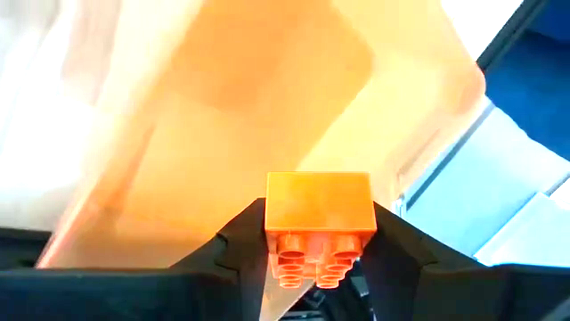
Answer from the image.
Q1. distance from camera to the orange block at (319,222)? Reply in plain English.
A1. It's 0.079 m away.

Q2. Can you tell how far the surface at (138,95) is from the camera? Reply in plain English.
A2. The depth is 0.146 m.

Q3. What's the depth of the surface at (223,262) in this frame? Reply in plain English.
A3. I'd estimate 0.061 m.

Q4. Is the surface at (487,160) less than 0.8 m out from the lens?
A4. Nope

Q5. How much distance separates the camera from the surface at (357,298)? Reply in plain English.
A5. I'd estimate 0.266 m.

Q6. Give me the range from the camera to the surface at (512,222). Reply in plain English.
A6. It's 2.452 m away.

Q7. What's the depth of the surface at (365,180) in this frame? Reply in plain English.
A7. About 0.085 m from the camera.

